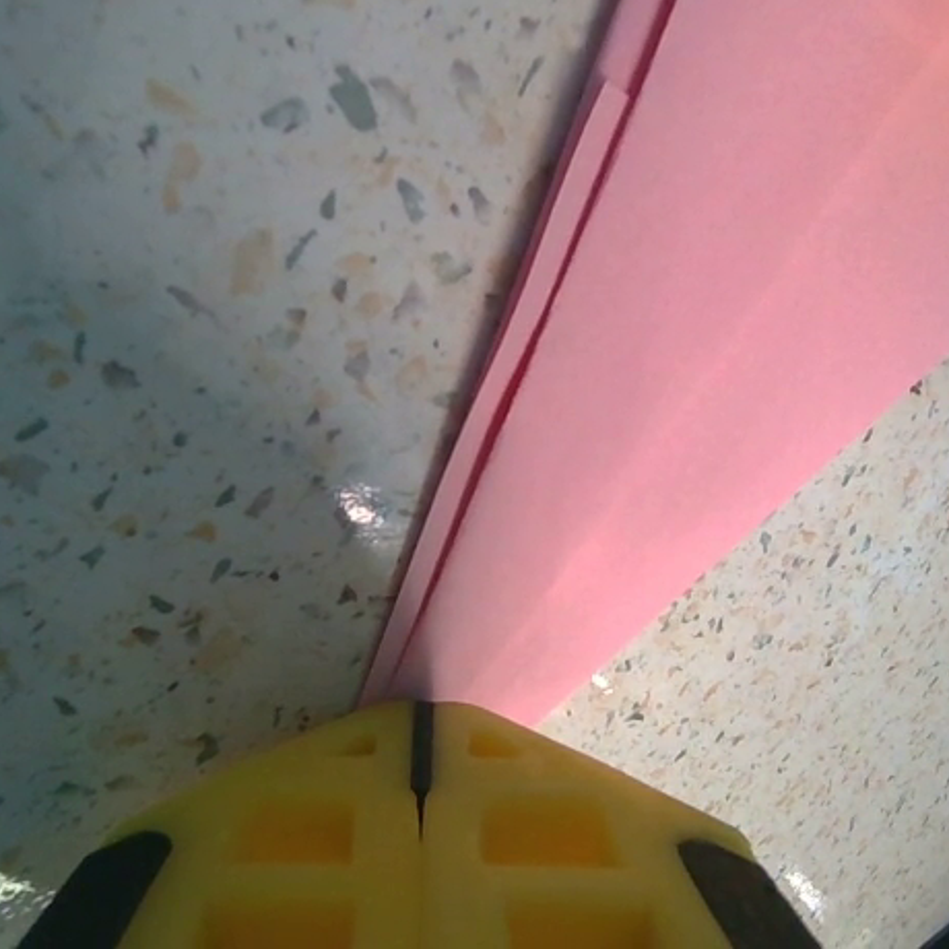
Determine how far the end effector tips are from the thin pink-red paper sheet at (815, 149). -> Approximately 0.083 m.
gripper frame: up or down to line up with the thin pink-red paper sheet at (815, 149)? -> Up.
